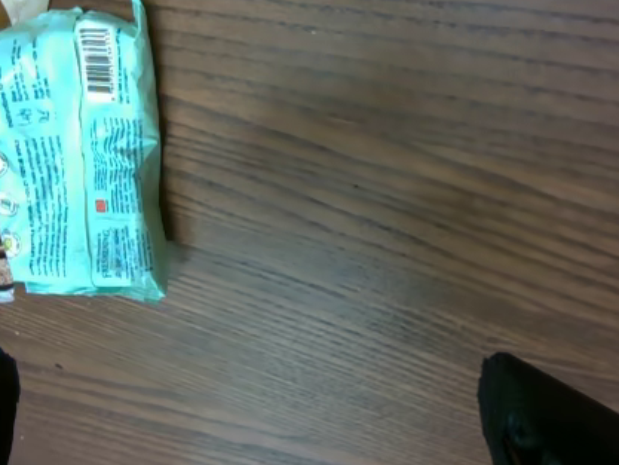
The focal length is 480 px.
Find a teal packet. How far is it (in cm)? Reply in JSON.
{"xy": [60, 72], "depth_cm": 18.3}
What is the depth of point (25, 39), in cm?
17.9
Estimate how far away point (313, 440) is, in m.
0.247
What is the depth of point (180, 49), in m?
0.192
